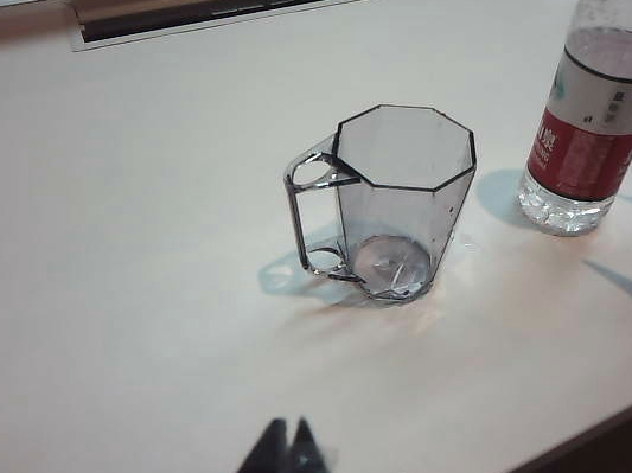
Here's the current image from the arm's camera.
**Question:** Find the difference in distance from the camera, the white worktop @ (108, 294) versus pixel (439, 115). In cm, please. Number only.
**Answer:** 4.8

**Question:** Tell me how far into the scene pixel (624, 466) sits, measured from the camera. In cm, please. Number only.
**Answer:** 28.7

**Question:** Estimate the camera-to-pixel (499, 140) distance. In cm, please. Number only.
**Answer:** 46.0

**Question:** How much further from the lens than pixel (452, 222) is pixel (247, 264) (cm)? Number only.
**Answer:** 6.7

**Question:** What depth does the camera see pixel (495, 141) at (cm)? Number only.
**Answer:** 45.9

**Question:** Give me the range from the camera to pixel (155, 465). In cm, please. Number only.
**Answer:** 28.0

